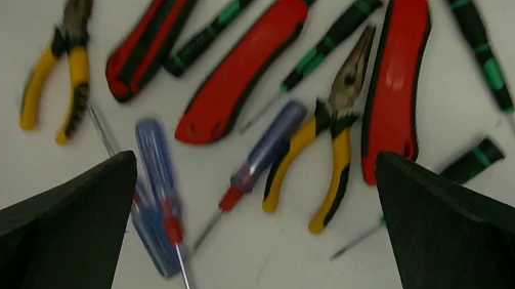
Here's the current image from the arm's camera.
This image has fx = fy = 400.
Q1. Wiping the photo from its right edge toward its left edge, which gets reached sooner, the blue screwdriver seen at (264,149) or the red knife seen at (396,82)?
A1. The red knife

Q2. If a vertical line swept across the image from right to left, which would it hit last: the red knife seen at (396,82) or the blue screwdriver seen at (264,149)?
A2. The blue screwdriver

